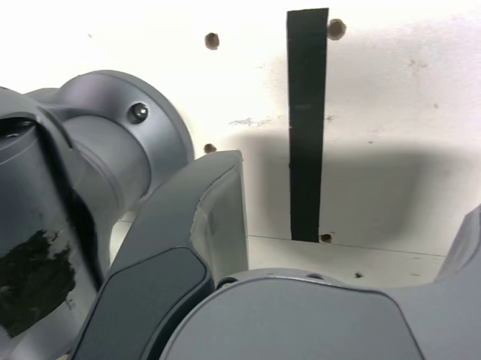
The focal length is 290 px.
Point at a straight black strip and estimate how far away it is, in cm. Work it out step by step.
Position in the image: (307, 127)
Edges: (289, 125), (323, 125)
Span in pixels = 323 - 289 = 34 px
Actual span ≈ 1.9 cm
Distance from the camera = focal length × actual span / span in pixels = 290 × 1.9 / 34 = 16.2 cm
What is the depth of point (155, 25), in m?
0.163
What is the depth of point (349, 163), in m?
0.177
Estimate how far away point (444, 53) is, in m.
0.136
